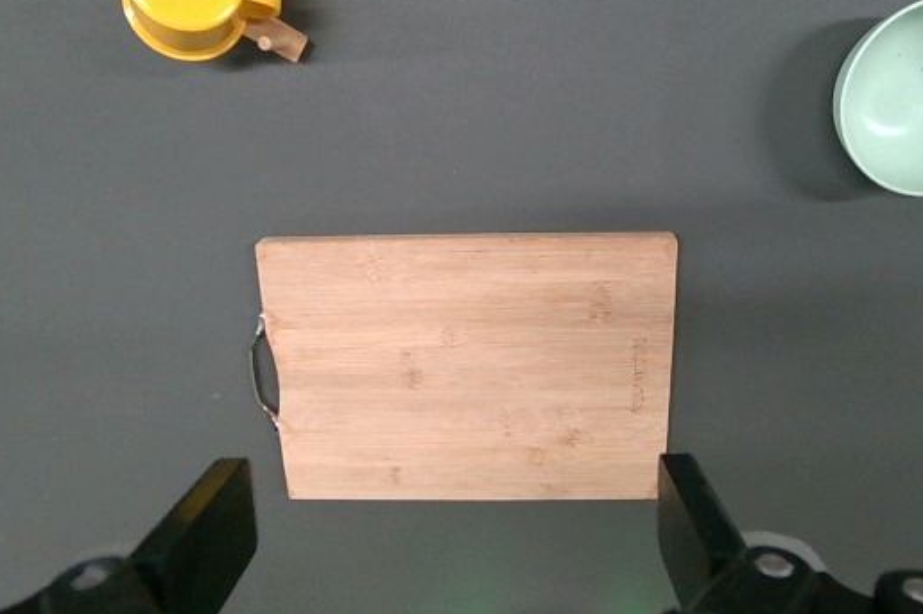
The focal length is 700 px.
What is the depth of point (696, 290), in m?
0.562
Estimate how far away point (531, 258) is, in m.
0.545
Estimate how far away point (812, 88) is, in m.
0.516
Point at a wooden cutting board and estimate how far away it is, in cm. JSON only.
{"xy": [479, 366], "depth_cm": 57.3}
